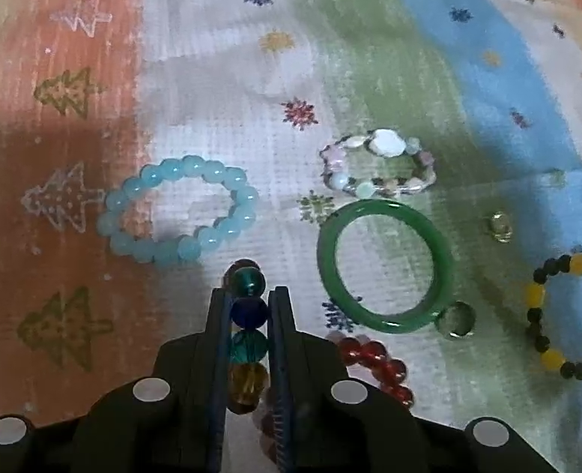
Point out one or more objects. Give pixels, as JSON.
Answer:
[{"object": "multicolour bead bracelet", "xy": [249, 335]}, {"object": "pastel shell bracelet", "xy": [380, 163]}, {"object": "green bangle", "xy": [383, 267]}, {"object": "light blue bead bracelet", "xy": [181, 211]}]

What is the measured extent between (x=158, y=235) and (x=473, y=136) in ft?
0.72

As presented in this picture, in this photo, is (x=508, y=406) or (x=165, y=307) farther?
(x=508, y=406)

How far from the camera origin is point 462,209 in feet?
0.89

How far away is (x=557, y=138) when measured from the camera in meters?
0.33

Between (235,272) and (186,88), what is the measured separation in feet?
0.54

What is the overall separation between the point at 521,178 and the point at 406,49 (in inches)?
5.04

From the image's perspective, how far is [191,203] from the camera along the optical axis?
0.23 metres

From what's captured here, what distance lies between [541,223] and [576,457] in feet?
0.52

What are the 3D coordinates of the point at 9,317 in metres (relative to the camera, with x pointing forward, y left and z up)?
(0.176, 0.124, -0.039)

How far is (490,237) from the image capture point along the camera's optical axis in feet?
0.88

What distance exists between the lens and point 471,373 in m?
0.23

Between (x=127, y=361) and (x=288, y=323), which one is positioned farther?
(x=127, y=361)

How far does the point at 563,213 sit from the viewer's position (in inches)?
11.61

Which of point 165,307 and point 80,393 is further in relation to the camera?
point 165,307

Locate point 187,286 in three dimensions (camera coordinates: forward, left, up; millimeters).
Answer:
(208, 47, -24)

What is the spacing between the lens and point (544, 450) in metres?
0.22

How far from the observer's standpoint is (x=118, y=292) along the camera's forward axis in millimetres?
197
